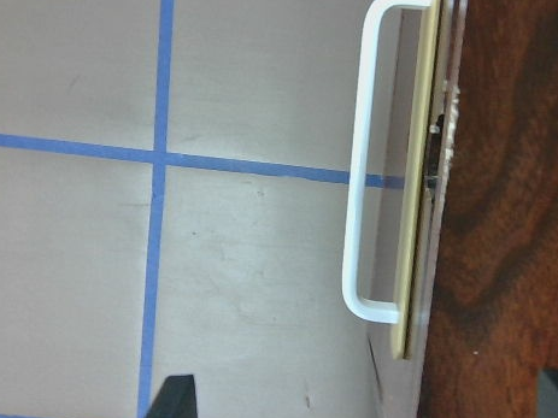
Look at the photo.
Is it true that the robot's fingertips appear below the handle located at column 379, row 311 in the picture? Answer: Yep.
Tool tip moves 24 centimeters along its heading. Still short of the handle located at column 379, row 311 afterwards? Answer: nope
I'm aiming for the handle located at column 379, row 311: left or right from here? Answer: Going by the photo, right.
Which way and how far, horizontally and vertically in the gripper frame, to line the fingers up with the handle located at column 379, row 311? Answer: Shift 1.8 centimeters to the right and 2.3 centimeters down.
